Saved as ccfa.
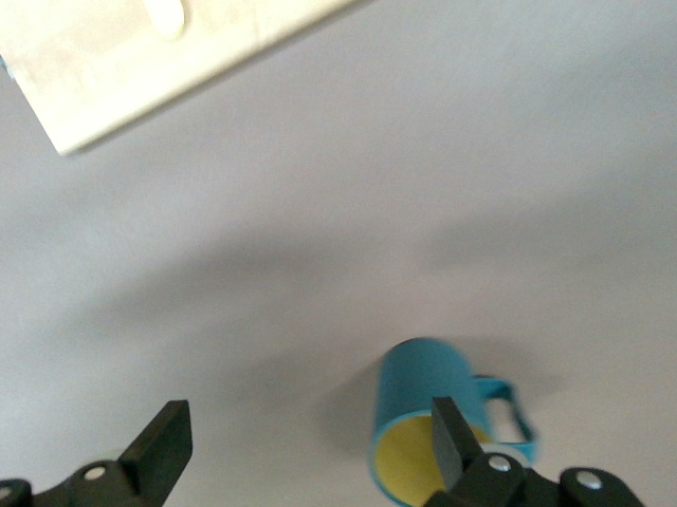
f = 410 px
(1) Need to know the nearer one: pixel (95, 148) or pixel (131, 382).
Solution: pixel (95, 148)
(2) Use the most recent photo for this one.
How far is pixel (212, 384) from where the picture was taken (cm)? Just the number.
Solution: 37.8
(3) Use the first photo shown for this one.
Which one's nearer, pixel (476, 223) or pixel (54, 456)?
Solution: pixel (476, 223)
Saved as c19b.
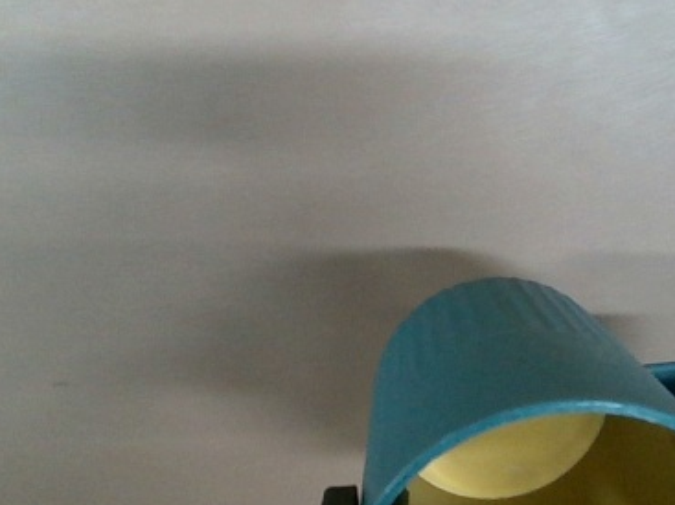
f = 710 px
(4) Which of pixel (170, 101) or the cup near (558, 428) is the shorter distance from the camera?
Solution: cup near (558, 428)
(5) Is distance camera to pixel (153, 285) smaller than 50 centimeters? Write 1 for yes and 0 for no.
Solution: 1
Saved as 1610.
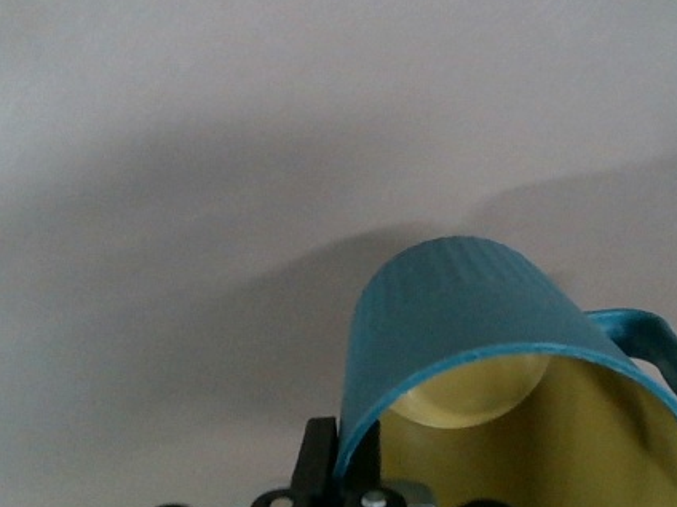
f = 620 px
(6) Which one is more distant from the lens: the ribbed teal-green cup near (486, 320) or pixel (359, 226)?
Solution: pixel (359, 226)
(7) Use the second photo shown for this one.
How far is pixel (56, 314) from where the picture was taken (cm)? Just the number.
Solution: 29.8
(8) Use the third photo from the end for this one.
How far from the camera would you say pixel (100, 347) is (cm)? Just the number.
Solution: 38.4
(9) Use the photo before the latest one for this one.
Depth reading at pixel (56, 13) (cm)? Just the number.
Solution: 26.3
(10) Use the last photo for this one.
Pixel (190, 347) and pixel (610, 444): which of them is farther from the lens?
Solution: pixel (190, 347)
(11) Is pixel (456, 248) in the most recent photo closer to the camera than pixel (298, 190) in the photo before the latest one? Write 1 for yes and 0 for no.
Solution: 1
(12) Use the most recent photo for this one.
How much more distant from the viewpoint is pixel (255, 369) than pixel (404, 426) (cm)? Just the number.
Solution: 7.7
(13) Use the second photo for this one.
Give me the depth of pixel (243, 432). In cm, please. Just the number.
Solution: 30.1
